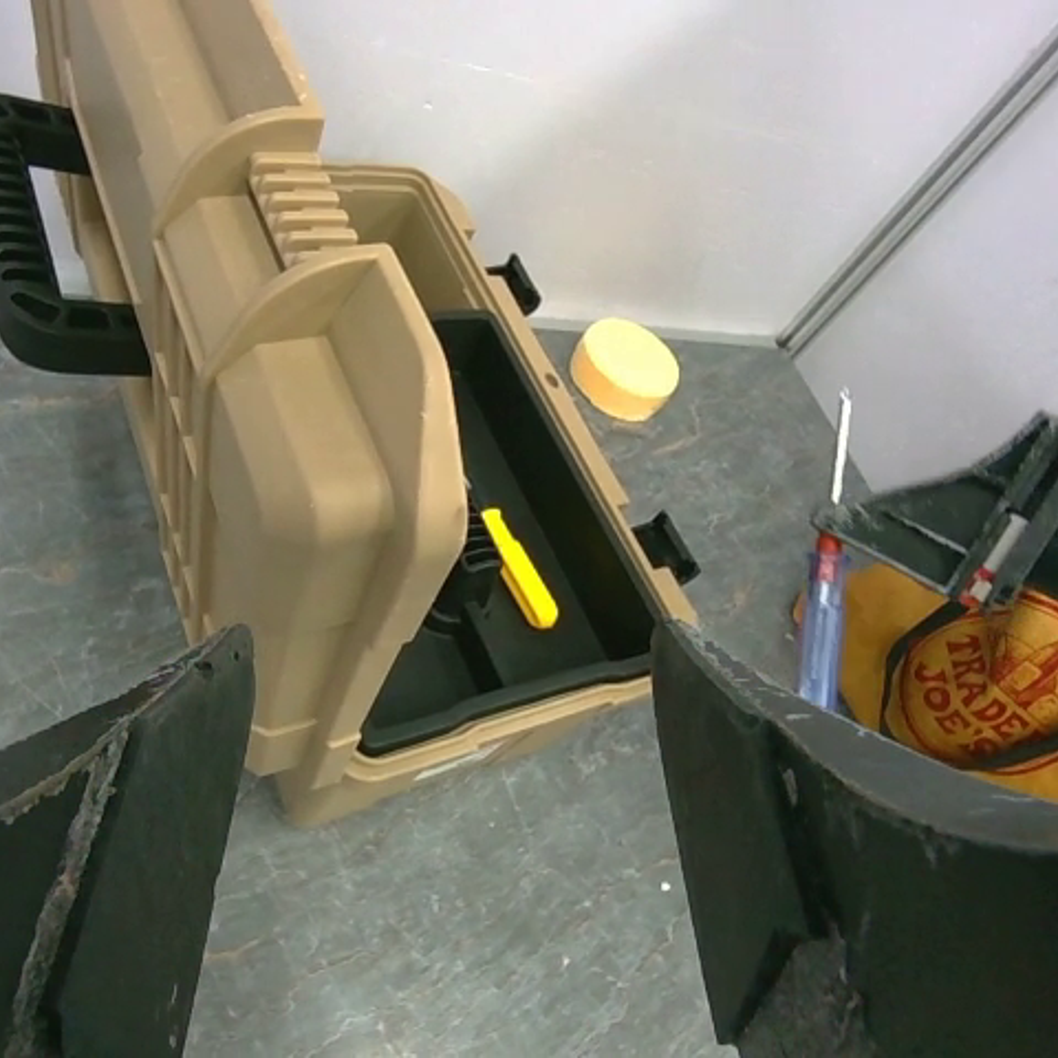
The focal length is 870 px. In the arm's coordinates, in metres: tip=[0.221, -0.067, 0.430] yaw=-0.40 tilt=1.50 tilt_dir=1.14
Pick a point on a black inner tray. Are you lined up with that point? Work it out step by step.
Black inner tray: pixel (477, 662)
Where the gripper would land if lowered straight down: (191, 996)
Offset right in the picture: about 0.114 m
Offset up in the picture: about 0.156 m
Picture right, in the arm's axes = (cos(yaw), sin(yaw)) = (cos(-0.40), sin(-0.40)) = (0.921, -0.389)
Picture up, in the arm's axes = (-sin(yaw), cos(yaw)) = (0.389, 0.921)
Move = offset right * picture right + offset up * picture up = 0.114 * (0.921, -0.389) + 0.156 * (0.389, 0.921) = (0.166, 0.099) m
Target = tip + move = (0.221, -0.067) + (0.166, 0.099) = (0.387, 0.032) m
Distance to move = sqrt(0.166^2 + 0.099^2) = 0.193 m
Lined up (within 0.02 m)? 0.193 >= 0.02, so no
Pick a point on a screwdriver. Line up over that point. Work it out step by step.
Screwdriver: pixel (818, 666)
Where the gripper would land if lowered straight down: (191, 996)
Offset right in the picture: about 0.296 m
Offset up in the picture: about 0.152 m
Picture right, in the arm's axes = (cos(yaw), sin(yaw)) = (cos(-0.40), sin(-0.40)) = (0.921, -0.389)
Picture up, in the arm's axes = (-sin(yaw), cos(yaw)) = (0.389, 0.921)
Move = offset right * picture right + offset up * picture up = 0.296 * (0.921, -0.389) + 0.152 * (0.389, 0.921) = (0.332, 0.025) m
Target = tip + move = (0.221, -0.067) + (0.332, 0.025) = (0.553, -0.042) m
Distance to move = sqrt(0.332^2 + 0.025^2) = 0.333 m
Lined up already (within 0.02 m)? 0.333 >= 0.02, so no
